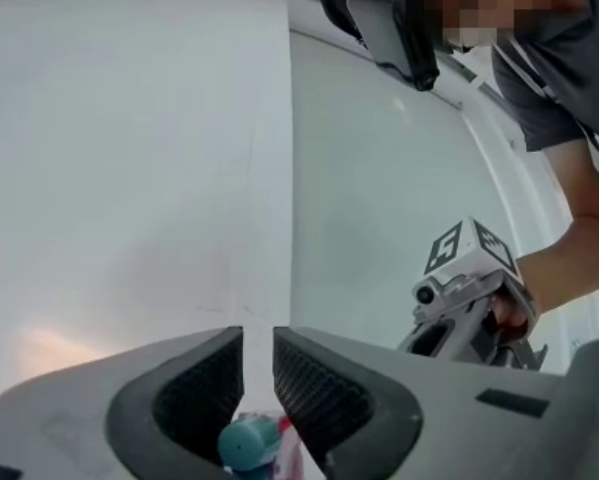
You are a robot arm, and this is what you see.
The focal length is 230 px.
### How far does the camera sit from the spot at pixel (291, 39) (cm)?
It's 102.0 cm away.

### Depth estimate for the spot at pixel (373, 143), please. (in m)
Looks like 0.906 m.

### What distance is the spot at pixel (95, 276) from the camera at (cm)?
Maybe 26.7 cm.

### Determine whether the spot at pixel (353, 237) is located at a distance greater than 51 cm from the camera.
yes

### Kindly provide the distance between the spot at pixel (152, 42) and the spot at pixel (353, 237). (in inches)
Somewhere around 33.4 in.

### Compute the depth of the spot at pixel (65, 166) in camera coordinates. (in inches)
About 11.1 in.

